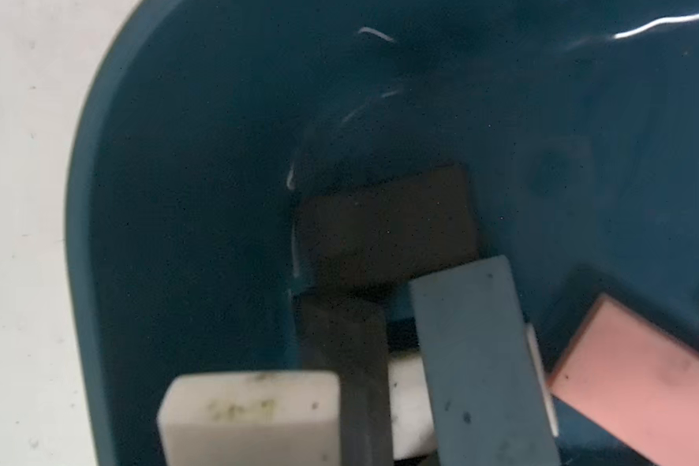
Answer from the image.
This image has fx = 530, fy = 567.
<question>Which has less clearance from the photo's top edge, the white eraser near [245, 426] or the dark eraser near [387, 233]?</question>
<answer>the dark eraser</answer>
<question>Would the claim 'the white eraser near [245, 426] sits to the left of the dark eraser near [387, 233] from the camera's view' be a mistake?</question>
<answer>no</answer>
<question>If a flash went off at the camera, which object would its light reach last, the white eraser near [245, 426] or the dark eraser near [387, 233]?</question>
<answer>the dark eraser</answer>
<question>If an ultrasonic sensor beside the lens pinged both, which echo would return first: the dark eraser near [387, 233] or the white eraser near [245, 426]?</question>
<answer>the white eraser</answer>
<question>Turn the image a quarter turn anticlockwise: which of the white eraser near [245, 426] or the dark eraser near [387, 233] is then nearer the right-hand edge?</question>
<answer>the white eraser</answer>
